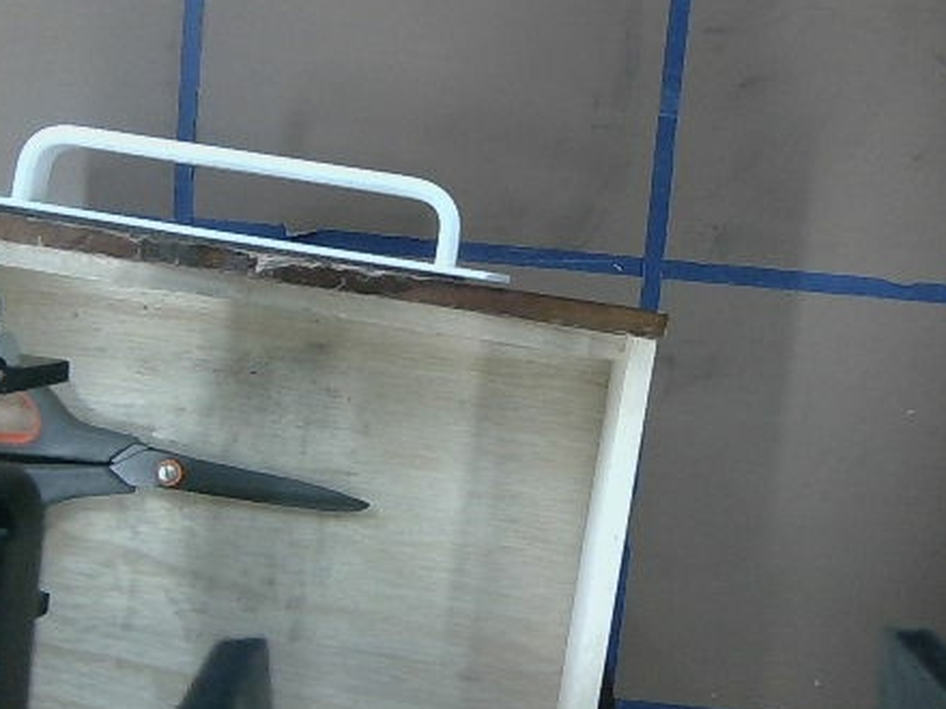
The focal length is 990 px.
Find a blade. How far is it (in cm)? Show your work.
Position in the image: (151, 469)
Endpoints: (115, 463), (347, 494)
Size in pixels = √((347 − 115)² + (494 − 463)²) = 234 px
Actual size ≈ 9.2 cm
Distance from the camera = focal length × actual size ÷ size in pixels = 990 × 9.2 ÷ 234 = 38.9 cm
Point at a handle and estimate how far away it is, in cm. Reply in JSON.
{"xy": [37, 160], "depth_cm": 36.4}
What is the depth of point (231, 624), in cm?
40.1
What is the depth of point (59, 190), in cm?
51.6
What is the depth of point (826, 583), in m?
0.52
